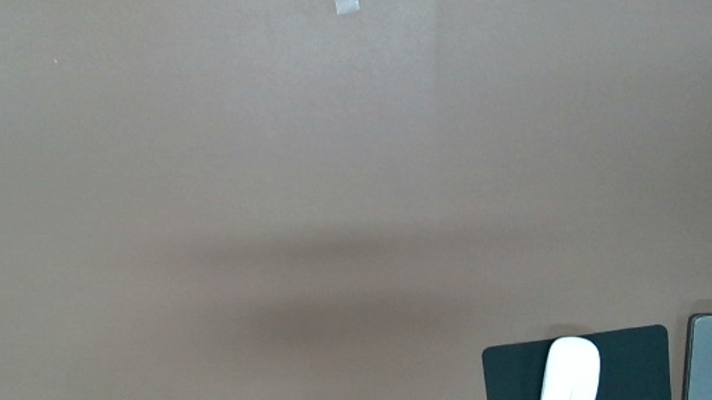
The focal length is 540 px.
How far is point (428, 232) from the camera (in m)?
0.61
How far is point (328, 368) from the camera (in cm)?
65.3
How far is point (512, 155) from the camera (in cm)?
58.2
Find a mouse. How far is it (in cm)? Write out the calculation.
Pixel: (571, 375)
Edges: (543, 378), (597, 386)
Span in the image = √((597 − 543)² + (386 − 378)²) = 55 px
Physical span ≈ 6.2 cm
Depth = focal length × physical span ÷ span in the image = 540 × 6.2 ÷ 55 = 60.9 cm
